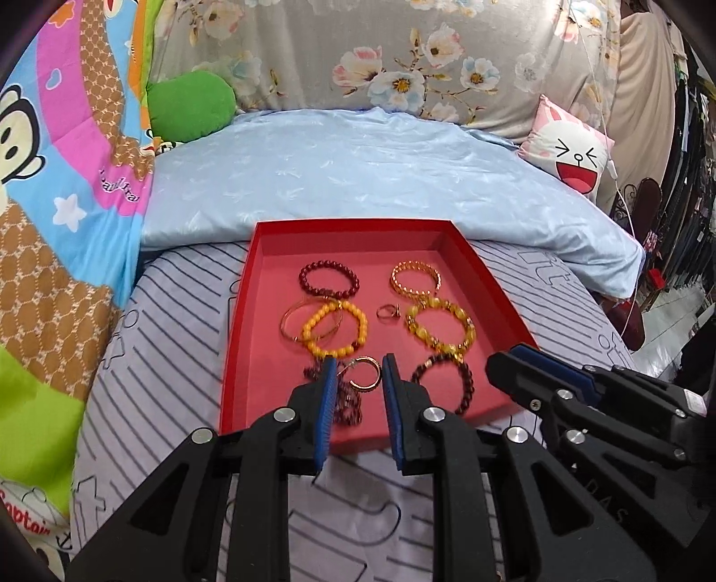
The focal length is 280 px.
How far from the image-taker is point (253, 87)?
29.36 inches

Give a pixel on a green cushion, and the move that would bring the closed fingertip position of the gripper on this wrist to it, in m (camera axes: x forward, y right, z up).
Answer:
(193, 105), offset (0.469, -0.517, 0.615)

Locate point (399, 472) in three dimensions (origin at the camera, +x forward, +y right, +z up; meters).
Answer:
(0.164, 0.029, -0.129)

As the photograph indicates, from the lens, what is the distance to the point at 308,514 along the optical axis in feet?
0.453

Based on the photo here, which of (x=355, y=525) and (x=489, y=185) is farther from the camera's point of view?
(x=489, y=185)

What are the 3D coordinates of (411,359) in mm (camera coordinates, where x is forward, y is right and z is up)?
(237, 47, -60)

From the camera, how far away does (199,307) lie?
25.8 centimetres

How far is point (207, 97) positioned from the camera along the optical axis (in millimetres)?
634

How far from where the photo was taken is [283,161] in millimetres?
477

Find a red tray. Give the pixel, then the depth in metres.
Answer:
(237, 340), 0.194 metres

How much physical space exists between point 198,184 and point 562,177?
1.137 meters

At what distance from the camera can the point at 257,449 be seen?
6.3 centimetres

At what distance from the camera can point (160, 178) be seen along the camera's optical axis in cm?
40.7

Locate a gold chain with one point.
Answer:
[415,278]

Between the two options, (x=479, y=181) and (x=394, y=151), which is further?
(x=394, y=151)

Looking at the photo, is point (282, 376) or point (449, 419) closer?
point (449, 419)

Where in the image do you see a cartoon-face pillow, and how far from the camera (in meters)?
(568, 152), 0.709 meters

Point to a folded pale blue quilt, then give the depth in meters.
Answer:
(358, 170), 0.461 meters

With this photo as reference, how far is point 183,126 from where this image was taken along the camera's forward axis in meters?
0.600

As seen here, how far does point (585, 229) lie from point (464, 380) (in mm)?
505

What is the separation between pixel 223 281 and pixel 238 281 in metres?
0.019

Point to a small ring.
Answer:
(385, 312)

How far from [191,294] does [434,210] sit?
0.340 meters
